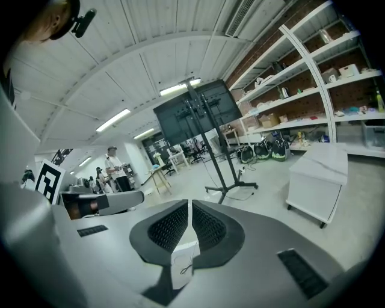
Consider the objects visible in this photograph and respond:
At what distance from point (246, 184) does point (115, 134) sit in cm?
525.3

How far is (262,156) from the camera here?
1612 millimetres

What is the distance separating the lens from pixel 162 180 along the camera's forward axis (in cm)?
216.4

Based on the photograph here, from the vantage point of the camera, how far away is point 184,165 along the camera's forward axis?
443.9 centimetres

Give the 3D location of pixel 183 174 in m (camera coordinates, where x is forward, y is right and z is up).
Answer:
(3.259, -0.244, -0.698)

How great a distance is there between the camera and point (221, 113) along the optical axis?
3.936 feet

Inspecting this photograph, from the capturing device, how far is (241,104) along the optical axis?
8.623ft

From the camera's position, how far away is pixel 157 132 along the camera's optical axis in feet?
15.712

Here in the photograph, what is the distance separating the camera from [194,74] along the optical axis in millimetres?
2329

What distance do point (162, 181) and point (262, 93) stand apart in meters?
3.413

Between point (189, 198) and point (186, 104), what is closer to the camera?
point (186, 104)

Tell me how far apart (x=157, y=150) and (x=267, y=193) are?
492.6 centimetres

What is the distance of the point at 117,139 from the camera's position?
153.13 inches

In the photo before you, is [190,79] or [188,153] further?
[188,153]

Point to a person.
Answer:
(113, 164)

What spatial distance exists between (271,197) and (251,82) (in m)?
2.793

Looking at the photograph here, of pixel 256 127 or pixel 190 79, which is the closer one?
pixel 190 79

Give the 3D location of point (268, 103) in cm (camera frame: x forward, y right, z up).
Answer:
(137.5, 160.6, 106.9)
